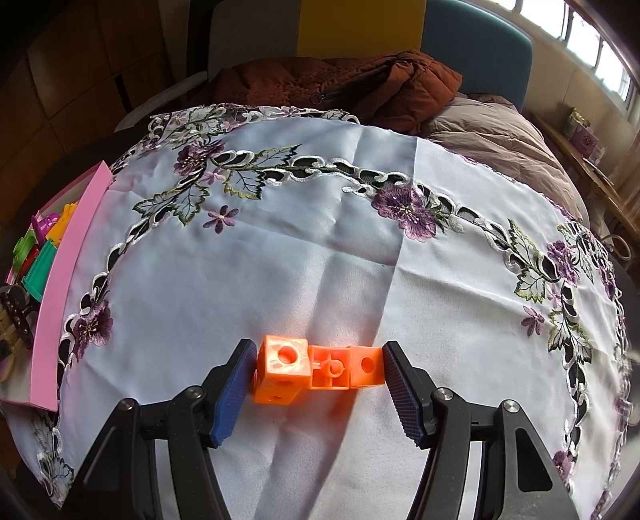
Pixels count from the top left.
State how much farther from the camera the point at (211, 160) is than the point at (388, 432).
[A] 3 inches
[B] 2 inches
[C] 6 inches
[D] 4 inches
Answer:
[D] 4 inches
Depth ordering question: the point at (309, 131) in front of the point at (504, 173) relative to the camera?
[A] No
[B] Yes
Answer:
[B] Yes
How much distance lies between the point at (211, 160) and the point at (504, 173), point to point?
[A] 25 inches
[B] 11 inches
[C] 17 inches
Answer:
[C] 17 inches
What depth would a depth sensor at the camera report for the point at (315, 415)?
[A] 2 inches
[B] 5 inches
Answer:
[B] 5 inches
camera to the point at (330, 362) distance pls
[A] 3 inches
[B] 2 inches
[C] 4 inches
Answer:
[C] 4 inches
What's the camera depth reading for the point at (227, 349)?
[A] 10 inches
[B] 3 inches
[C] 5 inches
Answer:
[C] 5 inches
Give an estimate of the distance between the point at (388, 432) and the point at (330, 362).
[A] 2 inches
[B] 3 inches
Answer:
[A] 2 inches
